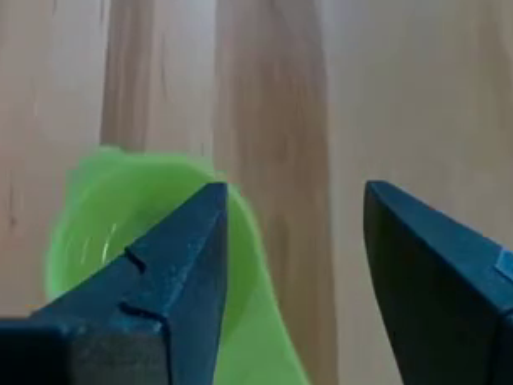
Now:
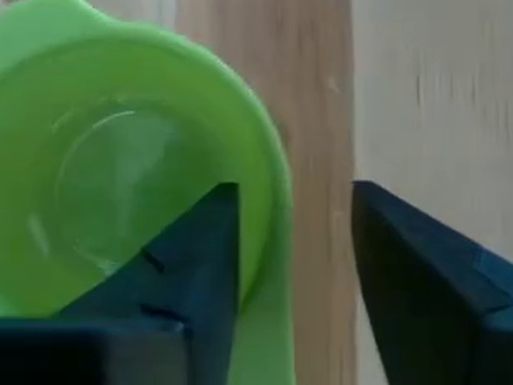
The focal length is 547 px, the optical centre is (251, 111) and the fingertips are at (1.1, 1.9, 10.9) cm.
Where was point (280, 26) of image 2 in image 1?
[282, 155]
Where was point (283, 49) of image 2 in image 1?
[283, 172]
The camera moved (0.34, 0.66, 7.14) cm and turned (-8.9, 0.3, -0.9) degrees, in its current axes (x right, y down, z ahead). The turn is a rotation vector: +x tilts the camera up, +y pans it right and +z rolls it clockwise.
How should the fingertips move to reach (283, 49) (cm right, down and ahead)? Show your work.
Match in image 1: (283, 172)
Lens distortion: small
Corrected for the turn = (283, 172) rotated by (8.9, -0.3, 0.9) degrees = (280, 87)
Parallax in y = 87 - 49 = 38 px
Pixels from centre = 87 - 111 = -24 px
Depth = (focal length * move down - pixels from centre * move ahead) / parallax = (547 * 0.66 - (-24) * 7.14) / 38 = (361.02 - (-171.36)) / 38 = 532.38 / 38 = 14.0 cm
Right of the camera = (x - centre x) * depth / focal length = (283 - 251) * 14.0 / 547 = 0.8 cm
Down from the camera = (y - centre y) * depth / focal length = (49 - 111) * 14.0 / 547 = -1.6 cm
Offset = (right, down, depth) - fingertips = (0.8, -1.6, 14.0) - (1.1, 1.9, 10.9) = (-0.3, -3.5, 3.1) cm
Between the fingers? no
